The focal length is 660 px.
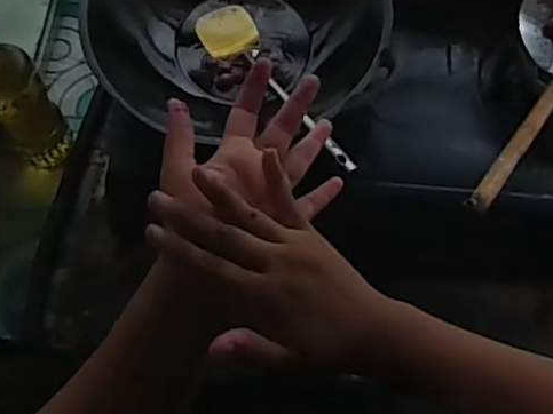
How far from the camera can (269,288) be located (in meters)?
0.388

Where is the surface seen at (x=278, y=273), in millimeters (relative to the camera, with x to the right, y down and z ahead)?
(1, 39, 391)

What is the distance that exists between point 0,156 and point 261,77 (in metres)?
0.550

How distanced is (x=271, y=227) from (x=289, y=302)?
0.049m

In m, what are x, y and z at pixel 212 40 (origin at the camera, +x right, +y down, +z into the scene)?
(-0.083, -0.214, 0.824)

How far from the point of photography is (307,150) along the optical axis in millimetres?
474

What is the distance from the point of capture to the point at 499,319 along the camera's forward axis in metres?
0.824

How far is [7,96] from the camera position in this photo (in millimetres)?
733

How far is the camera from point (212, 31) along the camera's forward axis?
83.0 cm

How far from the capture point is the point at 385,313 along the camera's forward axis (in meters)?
0.411

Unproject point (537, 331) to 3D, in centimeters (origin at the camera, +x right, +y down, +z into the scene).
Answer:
(31.4, 14.8, 80.9)

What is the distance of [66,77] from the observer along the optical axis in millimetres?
959

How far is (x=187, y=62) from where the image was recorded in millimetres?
817

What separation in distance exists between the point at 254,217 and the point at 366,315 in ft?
0.296

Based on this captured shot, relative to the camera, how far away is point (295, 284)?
0.393 m
